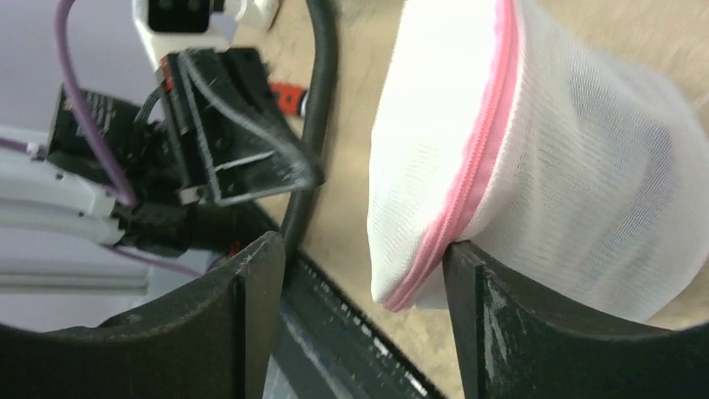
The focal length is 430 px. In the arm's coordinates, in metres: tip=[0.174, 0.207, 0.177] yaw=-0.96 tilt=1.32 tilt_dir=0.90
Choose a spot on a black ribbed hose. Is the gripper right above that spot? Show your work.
Black ribbed hose: pixel (323, 18)
Where the gripper would land: (377, 241)
Error right in the image: about -0.218 m
Error up in the image: about 0.298 m
Image right, in the arm's axes = (cos(yaw), sin(yaw)) = (cos(-0.96), sin(-0.96)) = (0.574, -0.819)
Image up, in the arm's axes = (-sin(yaw), cos(yaw)) = (0.819, 0.574)
Move = error right * image right + error up * image up = -0.218 * (0.574, -0.819) + 0.298 * (0.819, 0.574) = (0.119, 0.350) m
Goal = tip + move = (0.174, 0.207) + (0.119, 0.350) = (0.293, 0.557) m
Distance to move = sqrt(0.119^2 + 0.350^2) = 0.370 m
Lined up (within 0.02 m)? 0.370 >= 0.02, so no
